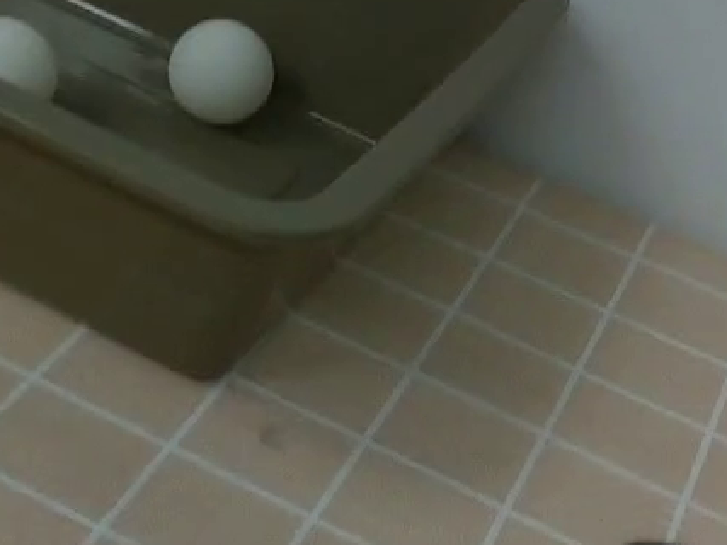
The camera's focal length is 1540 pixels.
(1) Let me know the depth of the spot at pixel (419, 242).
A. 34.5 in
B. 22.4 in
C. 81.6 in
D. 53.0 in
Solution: B
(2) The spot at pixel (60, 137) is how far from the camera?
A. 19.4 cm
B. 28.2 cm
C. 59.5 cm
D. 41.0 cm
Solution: D
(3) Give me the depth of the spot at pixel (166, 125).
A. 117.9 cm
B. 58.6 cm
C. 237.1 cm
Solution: B
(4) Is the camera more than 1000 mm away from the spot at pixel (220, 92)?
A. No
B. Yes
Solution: A
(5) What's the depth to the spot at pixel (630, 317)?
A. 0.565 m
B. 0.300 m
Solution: A
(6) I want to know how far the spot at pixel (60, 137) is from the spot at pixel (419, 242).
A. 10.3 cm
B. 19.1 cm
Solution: B
